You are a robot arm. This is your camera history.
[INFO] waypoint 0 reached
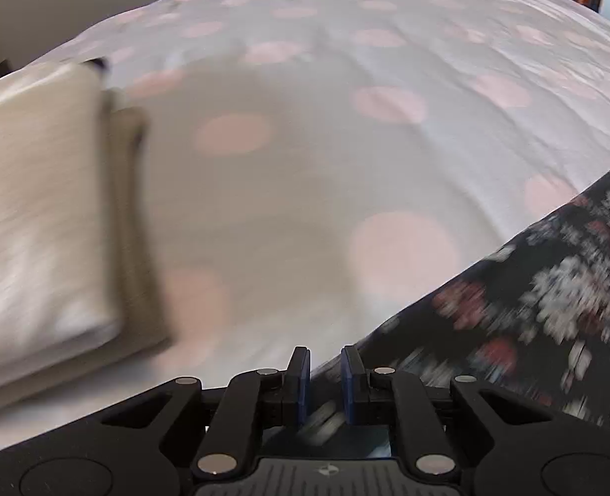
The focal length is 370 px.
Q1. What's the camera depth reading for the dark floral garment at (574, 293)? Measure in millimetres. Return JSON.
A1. {"result_mm": 182}

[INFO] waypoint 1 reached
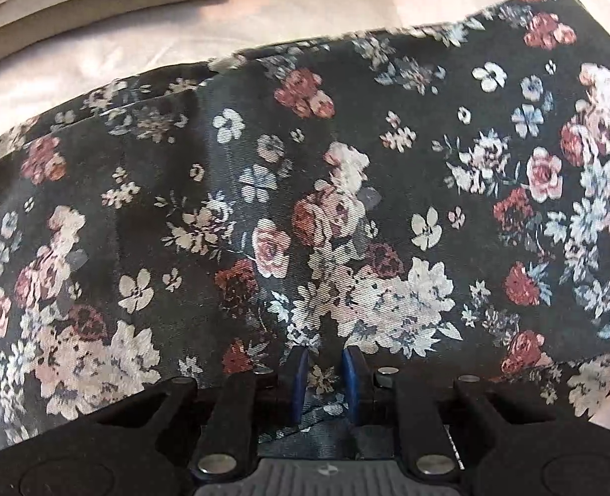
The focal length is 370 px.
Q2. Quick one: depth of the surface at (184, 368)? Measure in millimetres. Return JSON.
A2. {"result_mm": 147}

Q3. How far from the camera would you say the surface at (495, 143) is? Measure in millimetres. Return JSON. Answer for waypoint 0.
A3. {"result_mm": 294}

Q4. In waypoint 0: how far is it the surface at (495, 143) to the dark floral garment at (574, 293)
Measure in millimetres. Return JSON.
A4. {"result_mm": 165}

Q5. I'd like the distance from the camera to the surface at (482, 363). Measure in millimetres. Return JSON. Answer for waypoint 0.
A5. {"result_mm": 168}

